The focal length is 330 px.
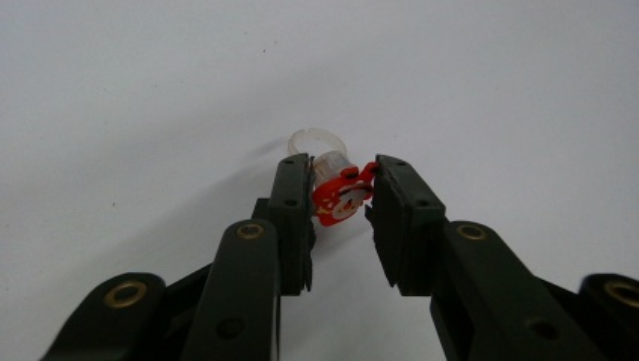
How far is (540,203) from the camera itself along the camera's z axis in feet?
0.511

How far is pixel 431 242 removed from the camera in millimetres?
77

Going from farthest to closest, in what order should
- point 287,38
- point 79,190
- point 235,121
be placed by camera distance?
point 287,38 → point 235,121 → point 79,190

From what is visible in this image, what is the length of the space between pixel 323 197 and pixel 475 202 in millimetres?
87

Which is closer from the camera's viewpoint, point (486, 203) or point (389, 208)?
point (389, 208)

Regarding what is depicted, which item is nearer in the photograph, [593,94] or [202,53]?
[202,53]

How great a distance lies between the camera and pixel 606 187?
0.562 ft

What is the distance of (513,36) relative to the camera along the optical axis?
0.637ft

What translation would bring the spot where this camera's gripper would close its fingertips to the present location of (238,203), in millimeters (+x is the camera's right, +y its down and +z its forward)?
(-39, 6, 8)

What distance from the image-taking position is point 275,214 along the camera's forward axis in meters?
0.077

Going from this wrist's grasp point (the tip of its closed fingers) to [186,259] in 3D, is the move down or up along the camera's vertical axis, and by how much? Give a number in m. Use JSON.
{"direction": "down", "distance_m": 0.024}

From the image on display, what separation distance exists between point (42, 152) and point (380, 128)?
126 mm

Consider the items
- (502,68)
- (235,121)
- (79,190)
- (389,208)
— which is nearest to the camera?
(389,208)

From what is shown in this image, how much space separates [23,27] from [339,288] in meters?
0.151

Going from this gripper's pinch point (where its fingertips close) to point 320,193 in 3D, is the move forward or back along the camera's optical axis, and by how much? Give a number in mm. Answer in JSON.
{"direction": "back", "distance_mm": 18}

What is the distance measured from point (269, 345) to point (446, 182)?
12.1 centimetres

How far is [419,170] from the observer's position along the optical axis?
144 millimetres

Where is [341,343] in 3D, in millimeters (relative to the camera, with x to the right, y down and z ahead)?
(7, 56, 112)

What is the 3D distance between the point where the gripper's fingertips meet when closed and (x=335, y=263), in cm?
3.1

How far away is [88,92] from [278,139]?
0.071 m

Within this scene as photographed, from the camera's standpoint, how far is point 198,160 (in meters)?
0.121

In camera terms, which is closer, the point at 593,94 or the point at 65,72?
the point at 65,72

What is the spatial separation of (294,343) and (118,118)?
0.102m

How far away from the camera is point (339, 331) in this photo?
0.113 meters

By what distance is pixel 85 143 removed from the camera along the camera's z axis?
113 millimetres

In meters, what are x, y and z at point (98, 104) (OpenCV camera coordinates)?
(-0.081, -0.028, 0.118)

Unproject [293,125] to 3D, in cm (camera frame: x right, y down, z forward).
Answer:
(-1.1, -2.3, 13.6)
